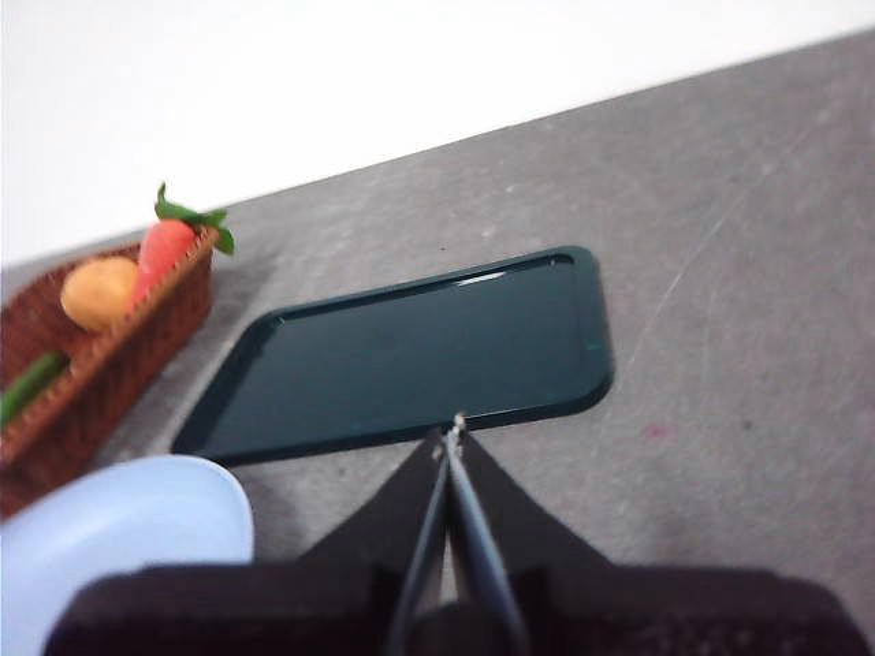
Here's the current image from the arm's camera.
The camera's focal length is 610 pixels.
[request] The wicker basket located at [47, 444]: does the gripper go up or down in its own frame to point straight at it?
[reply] down
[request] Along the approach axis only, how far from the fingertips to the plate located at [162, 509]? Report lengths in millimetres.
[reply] 168
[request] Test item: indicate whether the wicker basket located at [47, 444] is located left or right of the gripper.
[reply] left
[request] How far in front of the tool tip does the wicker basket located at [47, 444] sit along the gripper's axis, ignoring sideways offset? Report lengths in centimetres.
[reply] 20.4
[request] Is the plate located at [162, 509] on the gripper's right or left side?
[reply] left
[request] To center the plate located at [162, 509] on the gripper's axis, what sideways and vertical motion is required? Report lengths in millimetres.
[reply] 153 left, 138 down
